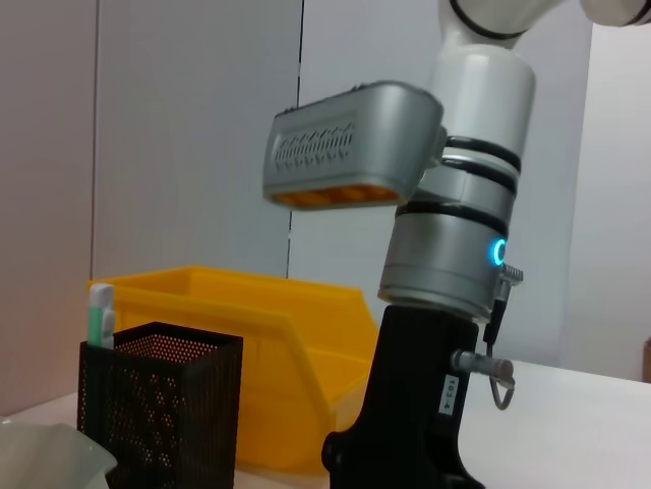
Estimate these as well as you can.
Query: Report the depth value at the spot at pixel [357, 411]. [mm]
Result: About 489 mm.
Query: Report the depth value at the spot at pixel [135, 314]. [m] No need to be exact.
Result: Maybe 0.49 m.
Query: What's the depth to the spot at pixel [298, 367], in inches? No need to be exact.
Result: 17 in.
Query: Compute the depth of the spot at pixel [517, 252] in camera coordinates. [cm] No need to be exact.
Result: Looks like 83 cm.
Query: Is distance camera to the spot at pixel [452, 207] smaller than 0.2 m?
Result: nope
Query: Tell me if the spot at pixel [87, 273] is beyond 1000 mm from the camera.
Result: nope
